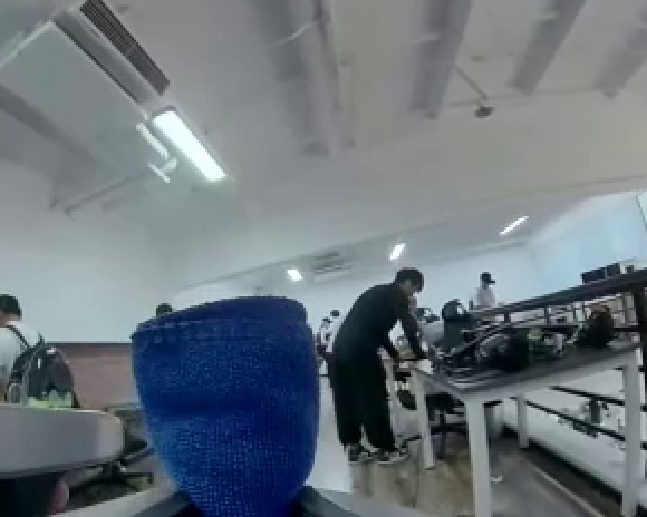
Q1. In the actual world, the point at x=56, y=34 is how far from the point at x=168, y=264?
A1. 3.44 meters

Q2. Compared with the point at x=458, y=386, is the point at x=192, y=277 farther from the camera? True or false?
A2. True

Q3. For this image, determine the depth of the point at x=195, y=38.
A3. 2.42 meters

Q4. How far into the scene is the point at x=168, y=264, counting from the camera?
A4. 4.40 meters

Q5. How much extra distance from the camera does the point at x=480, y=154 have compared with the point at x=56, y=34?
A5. 3.20 meters

